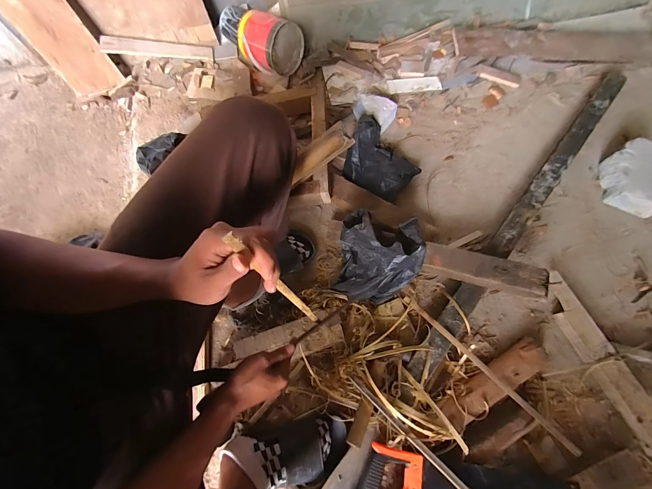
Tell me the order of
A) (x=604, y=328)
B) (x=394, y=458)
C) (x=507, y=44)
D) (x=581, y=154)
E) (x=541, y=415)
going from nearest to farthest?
(x=394, y=458) < (x=541, y=415) < (x=604, y=328) < (x=581, y=154) < (x=507, y=44)

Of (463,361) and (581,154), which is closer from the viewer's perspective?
(463,361)

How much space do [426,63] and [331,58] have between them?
335mm

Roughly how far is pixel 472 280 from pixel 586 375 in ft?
1.076

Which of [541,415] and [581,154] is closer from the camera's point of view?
[541,415]

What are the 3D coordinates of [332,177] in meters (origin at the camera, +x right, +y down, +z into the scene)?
(0.020, -0.193, 0.818)

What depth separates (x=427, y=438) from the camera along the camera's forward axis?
1.824 feet

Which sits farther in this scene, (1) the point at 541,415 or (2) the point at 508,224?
(2) the point at 508,224

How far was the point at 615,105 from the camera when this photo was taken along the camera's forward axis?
929 millimetres

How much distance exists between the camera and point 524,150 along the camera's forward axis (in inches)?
34.81

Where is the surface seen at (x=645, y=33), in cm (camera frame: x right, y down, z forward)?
(110.0, -72.7, 97.9)

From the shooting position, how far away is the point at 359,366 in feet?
2.076

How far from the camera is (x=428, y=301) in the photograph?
73.0 centimetres

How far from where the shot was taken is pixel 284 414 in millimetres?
651

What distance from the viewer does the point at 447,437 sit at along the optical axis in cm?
56.1

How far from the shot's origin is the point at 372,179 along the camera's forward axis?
0.825 metres

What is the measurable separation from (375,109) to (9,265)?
862 mm

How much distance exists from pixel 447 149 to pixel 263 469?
0.949 m

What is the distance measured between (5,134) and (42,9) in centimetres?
47.6

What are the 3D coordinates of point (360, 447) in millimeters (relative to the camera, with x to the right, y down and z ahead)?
(70, 406, 572)

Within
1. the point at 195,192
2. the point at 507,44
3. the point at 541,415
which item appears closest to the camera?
the point at 195,192

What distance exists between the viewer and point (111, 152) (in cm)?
95.4

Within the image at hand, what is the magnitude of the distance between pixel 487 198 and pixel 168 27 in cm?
121.3
